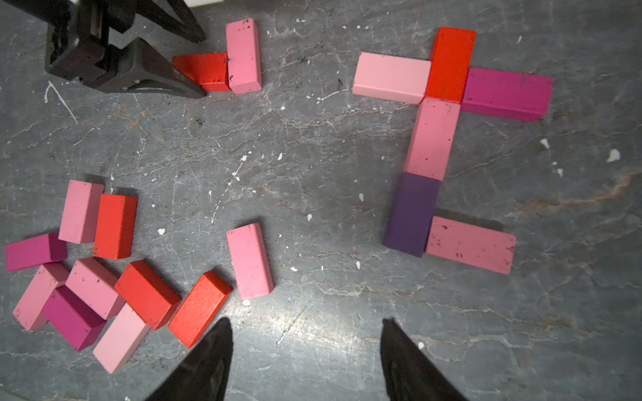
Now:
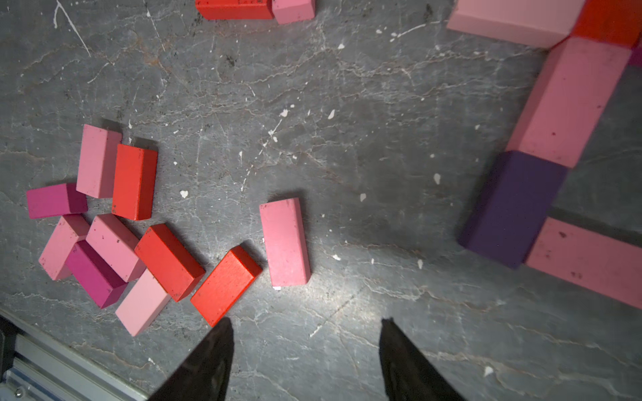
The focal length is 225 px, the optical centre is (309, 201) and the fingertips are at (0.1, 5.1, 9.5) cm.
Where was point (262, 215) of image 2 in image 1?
[229, 240]
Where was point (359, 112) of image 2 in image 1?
[300, 153]
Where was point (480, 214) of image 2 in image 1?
[391, 219]
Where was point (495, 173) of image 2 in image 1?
[398, 189]
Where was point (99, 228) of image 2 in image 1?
[79, 271]
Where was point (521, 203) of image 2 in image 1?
[415, 208]
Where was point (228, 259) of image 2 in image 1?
[202, 282]
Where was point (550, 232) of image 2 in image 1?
[436, 226]
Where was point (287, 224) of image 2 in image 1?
[250, 245]
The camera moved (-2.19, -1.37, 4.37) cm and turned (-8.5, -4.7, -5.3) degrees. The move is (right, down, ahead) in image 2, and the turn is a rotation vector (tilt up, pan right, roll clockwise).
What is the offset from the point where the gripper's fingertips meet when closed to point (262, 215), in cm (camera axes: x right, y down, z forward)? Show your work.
Match in image 1: (229, 240)
Lens distortion: small, but non-square pixels can throw off triangulation
Depth by eye ≈ 16.9 cm
Right of the camera = (x - centre x) · depth / focal length = (262 - 309) · 16.9 / 225 = -3.5 cm
Down from the camera = (y - centre y) · depth / focal length = (215 - 201) · 16.9 / 225 = 1.1 cm
Offset = (right, down, depth) - fingertips = (-3.5, 1.1, 16.9) - (0.1, 5.1, 9.5) = (-3.6, -4.0, 7.4) cm
Would closing now pinch that exact spot? no
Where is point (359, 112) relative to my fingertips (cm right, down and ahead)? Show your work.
Match in image 1: (300, 153)
Lens distortion: small
With the camera's turn undone = (300, 153) rotated by (8.5, 4.7, 5.3) degrees = (325, 117)
Shift in x = 325 - 359 = -34 px
Pixels from centre = 325 - 309 = 16 px
Depth = (focal length · move right - pixels from centre · move ahead) / shift = (225 · (-2.19) - 16 · 4.37) / (-34) = (-492.75 - 69.92) / (-34) = -562.67 / (-34) = 16.5 cm
Right of the camera ≈ 3.7 cm
Down from the camera ≈ -6.1 cm
Offset = (right, down, depth) - fingertips = (3.7, -6.1, 16.5) - (0.1, 5.1, 9.5) = (3.6, -11.2, 7.0) cm
Would closing now pinch that exact spot? no
